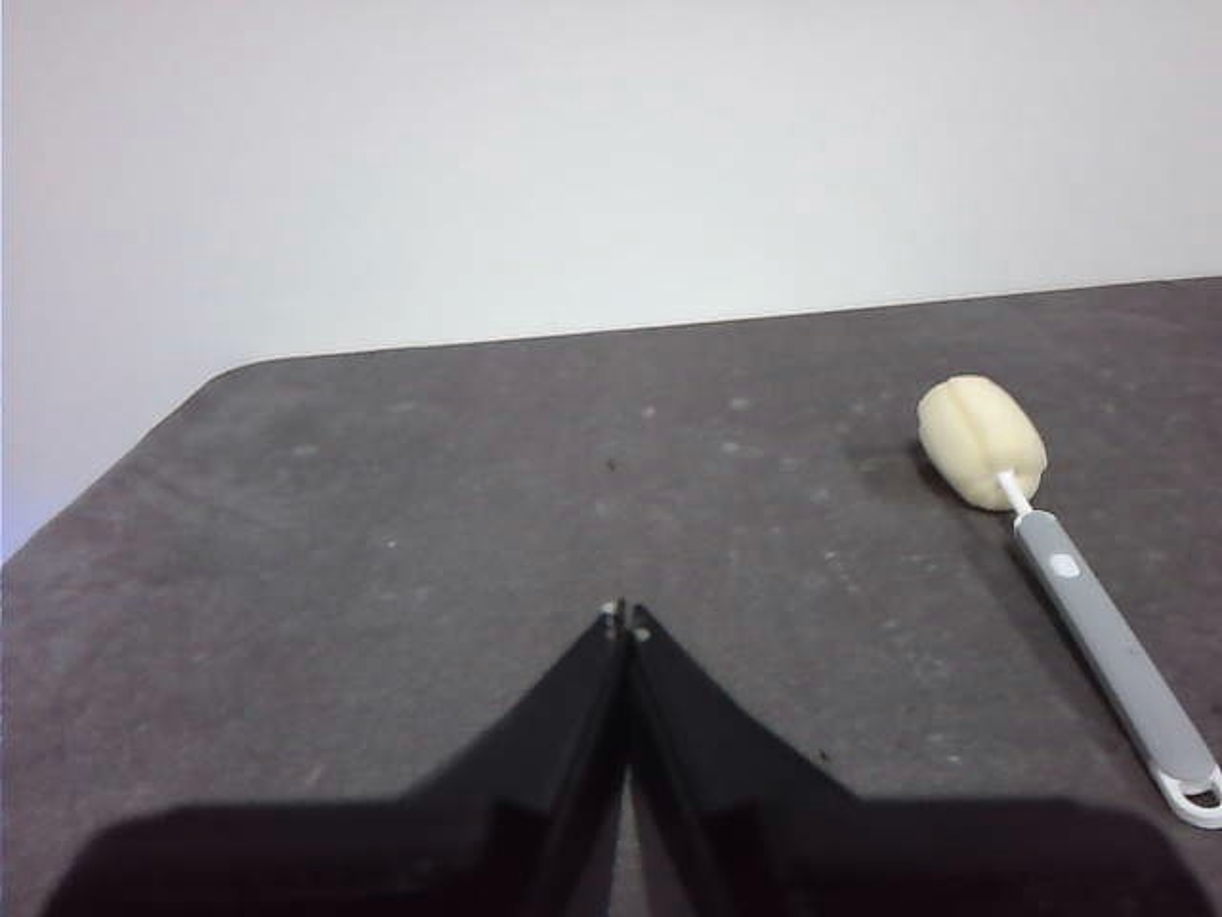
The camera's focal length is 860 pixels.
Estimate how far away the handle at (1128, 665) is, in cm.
31.4
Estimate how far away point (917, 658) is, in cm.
35.3
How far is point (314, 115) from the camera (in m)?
0.680
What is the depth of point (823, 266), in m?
0.744
